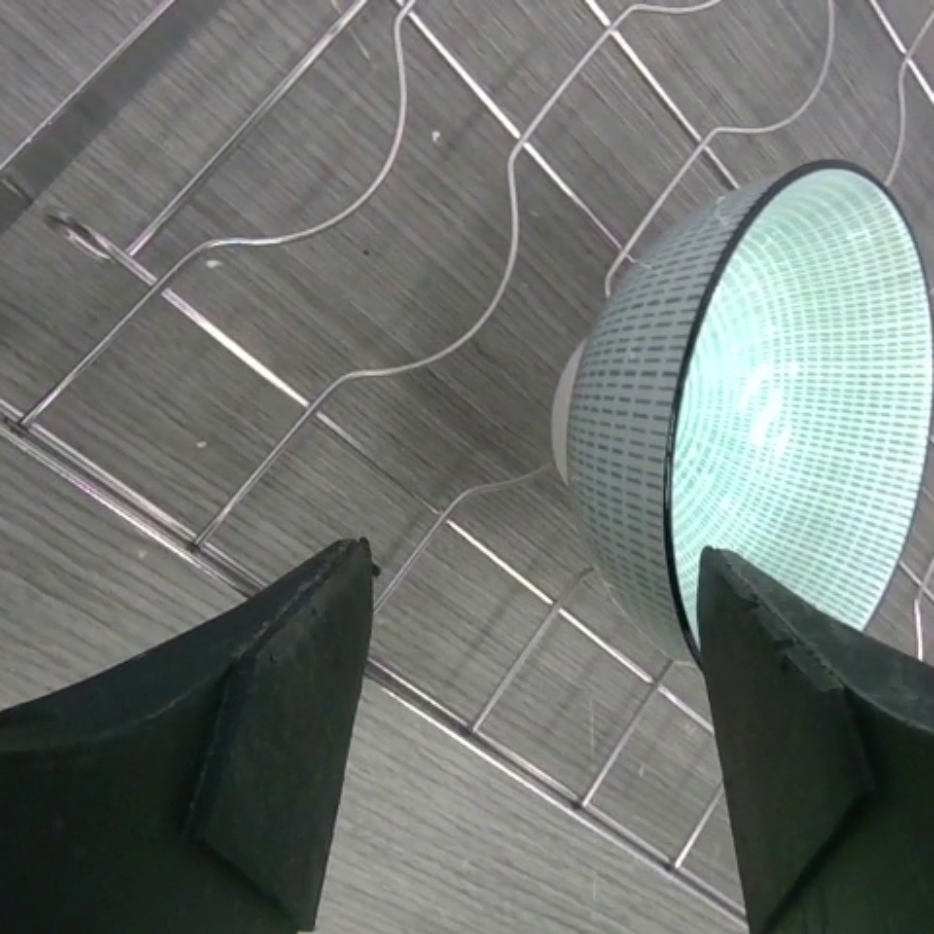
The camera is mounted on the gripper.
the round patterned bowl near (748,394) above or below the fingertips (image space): above
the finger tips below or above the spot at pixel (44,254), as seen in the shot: below
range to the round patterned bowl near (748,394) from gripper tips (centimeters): 9
